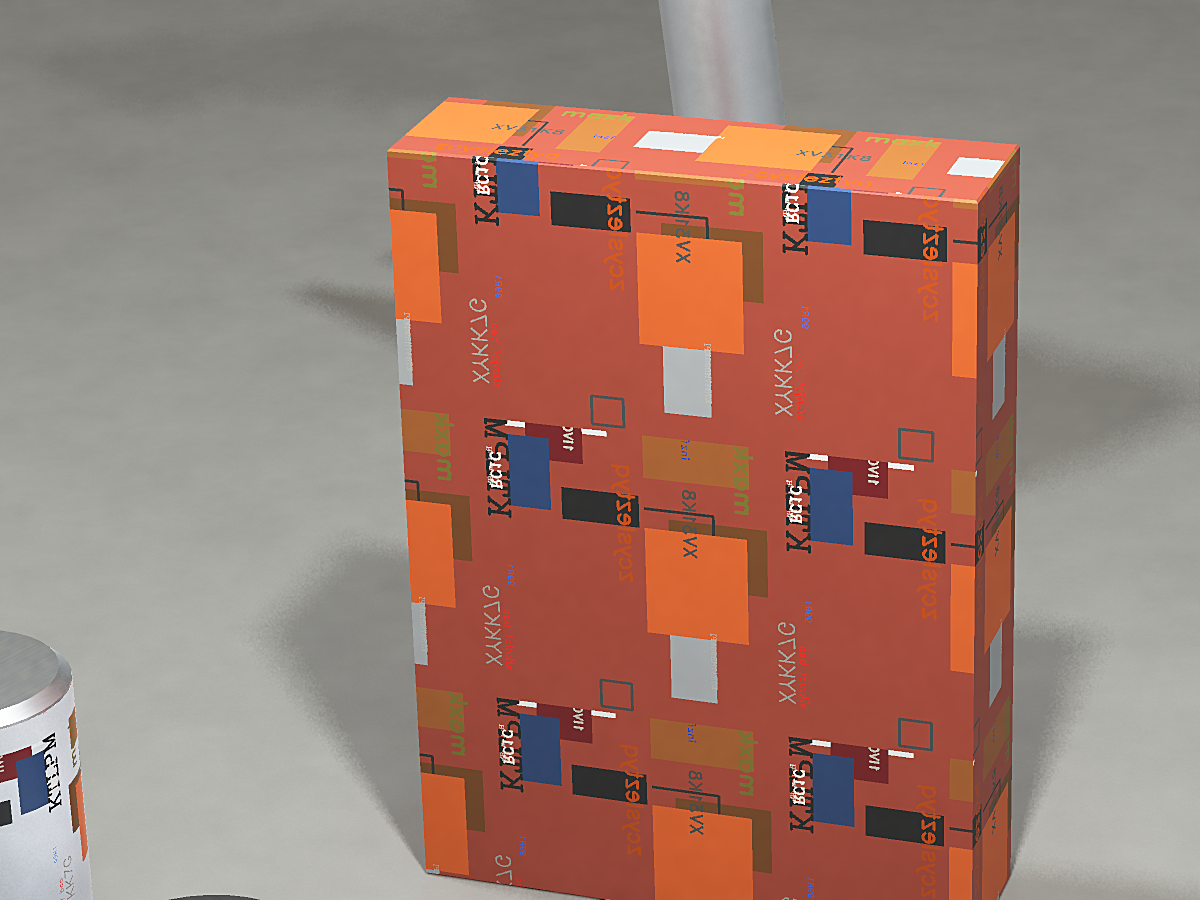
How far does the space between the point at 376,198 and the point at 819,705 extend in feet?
2.584

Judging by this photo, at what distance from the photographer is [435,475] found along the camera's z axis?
1.363 m

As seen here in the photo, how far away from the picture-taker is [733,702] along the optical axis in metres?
1.360

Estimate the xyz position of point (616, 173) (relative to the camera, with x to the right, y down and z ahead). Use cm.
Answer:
(0.5, -9.0, 129.5)

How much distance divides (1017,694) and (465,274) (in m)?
0.336

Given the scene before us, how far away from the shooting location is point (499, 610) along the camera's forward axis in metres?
1.376

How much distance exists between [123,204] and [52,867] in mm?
787

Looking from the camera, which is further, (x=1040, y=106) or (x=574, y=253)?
(x=1040, y=106)

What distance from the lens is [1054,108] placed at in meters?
2.180

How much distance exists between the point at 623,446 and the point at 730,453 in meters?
0.038

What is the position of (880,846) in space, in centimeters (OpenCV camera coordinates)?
(9.6, 13.6, 136.3)

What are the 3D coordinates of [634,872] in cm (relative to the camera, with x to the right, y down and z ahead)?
(1.2, 14.9, 140.1)

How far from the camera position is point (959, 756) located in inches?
52.70

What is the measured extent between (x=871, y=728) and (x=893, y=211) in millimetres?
187

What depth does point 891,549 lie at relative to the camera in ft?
4.318

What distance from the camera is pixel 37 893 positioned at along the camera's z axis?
134.6 cm

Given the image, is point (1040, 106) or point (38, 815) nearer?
point (38, 815)

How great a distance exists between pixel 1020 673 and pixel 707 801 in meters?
0.225

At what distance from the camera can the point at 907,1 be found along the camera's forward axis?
7.763ft

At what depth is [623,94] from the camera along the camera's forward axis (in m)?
2.224
